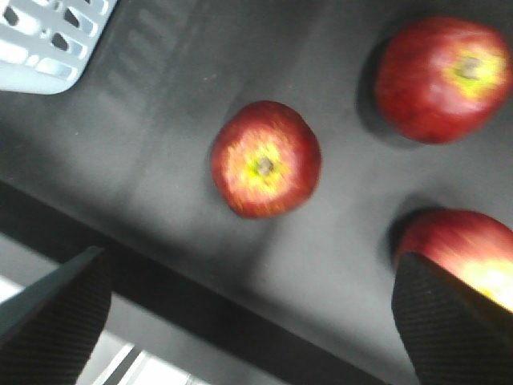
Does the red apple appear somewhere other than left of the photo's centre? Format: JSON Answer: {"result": "yes"}
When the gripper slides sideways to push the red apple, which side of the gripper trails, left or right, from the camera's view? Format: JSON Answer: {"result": "left"}
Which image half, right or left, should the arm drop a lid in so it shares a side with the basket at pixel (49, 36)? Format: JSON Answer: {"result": "left"}
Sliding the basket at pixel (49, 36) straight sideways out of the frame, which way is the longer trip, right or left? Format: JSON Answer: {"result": "right"}
